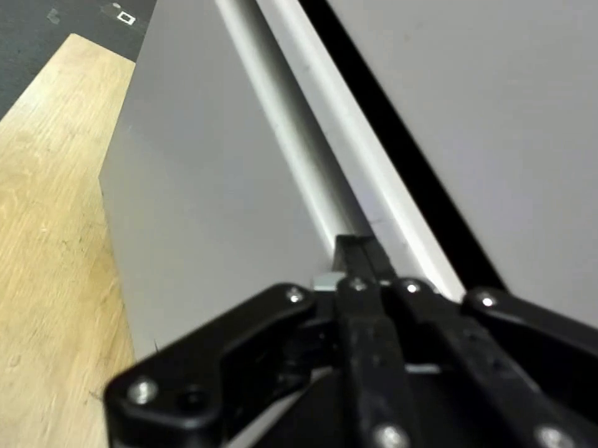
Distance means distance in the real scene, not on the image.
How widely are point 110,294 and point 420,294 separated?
39.1cm

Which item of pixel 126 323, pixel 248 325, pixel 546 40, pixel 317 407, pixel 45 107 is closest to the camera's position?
pixel 317 407

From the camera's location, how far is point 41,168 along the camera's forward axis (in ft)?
1.58

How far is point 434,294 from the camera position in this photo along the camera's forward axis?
0.13 meters

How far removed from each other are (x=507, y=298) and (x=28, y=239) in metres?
0.44

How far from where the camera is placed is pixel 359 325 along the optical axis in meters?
0.10

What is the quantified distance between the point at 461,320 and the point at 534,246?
0.06 metres

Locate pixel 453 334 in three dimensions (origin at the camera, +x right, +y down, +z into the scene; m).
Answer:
(0.033, 0.024, 0.101)

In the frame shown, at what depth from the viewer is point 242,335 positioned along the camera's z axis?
108 millimetres

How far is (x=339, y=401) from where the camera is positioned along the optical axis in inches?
3.27

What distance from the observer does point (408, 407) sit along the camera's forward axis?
0.08 meters

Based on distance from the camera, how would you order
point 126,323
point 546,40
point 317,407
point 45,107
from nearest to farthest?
1. point 317,407
2. point 546,40
3. point 126,323
4. point 45,107

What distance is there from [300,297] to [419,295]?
0.105 ft

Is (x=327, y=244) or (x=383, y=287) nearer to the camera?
(x=383, y=287)

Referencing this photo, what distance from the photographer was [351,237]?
6.59 inches

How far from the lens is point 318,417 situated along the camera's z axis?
76 millimetres

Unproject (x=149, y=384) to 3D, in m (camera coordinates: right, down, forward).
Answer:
(-0.031, 0.033, 0.092)

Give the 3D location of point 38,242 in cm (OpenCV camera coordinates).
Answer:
(-25.7, 1.8, 43.6)

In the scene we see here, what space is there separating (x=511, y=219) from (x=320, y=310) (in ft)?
0.25

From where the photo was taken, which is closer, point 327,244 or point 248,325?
point 248,325

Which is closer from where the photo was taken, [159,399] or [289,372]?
[159,399]

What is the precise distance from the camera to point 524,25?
0.513 feet
